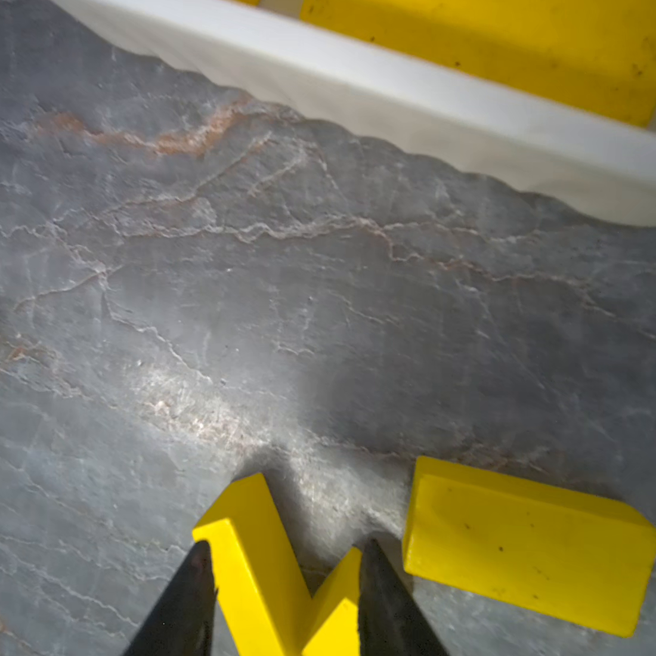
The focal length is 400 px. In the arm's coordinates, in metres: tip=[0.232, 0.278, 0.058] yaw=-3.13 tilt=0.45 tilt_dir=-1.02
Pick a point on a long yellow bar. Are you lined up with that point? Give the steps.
Long yellow bar: at (265, 584)
Spot straight below the gripper: (315, 484)
Gap right in the picture ≈ -0.011 m
Gap up in the picture ≈ -0.019 m
Picture right, in the arm's axes = (cos(yaw), sin(yaw)) = (cos(-3.13), sin(-3.13)) = (-1.000, -0.012)
Picture up, in the arm's axes = (-sin(yaw), cos(yaw)) = (0.012, -1.000)
Move = gap right * picture right + gap up * picture up = -0.011 * (-1.000, -0.012) + (-0.019) * (0.012, -1.000) = (0.011, 0.019) m
Target = tip + move = (0.232, 0.278) + (0.011, 0.019) = (0.243, 0.297) m
Length of the move = sqrt(0.011^2 + 0.019^2) = 0.022 m
Lined up (within 0.02 m)? 0.022 >= 0.02, so no
